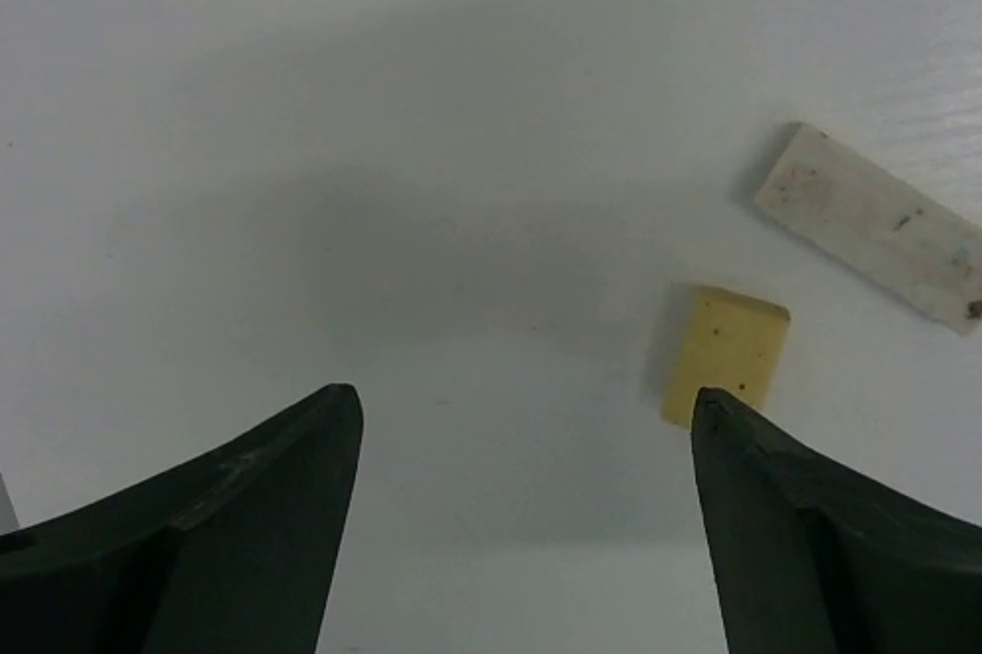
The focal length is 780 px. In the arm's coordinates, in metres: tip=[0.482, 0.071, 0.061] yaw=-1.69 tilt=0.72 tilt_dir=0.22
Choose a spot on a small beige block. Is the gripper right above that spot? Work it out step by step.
Small beige block: pixel (737, 330)
Going straight down, the gripper lands at: (584, 341)
Error right in the image ~ 0.038 m
Error up in the image ~ 0.008 m
Image right, in the arm's axes = (cos(yaw), sin(yaw)) = (cos(-1.69), sin(-1.69)) = (-0.119, -0.993)
Image up, in the arm's axes = (-sin(yaw), cos(yaw)) = (0.993, -0.119)
Move = error right * image right + error up * image up = 0.038 * (-0.119, -0.993) + 0.008 * (0.993, -0.119) = (0.003, -0.039) m
Target = tip + move = (0.482, 0.071) + (0.003, -0.039) = (0.485, 0.032) m
Length of the move = sqrt(0.003**2 + (-0.039)**2) = 0.039 m
Lined up (within 0.02 m)? 0.039 >= 0.02, so no
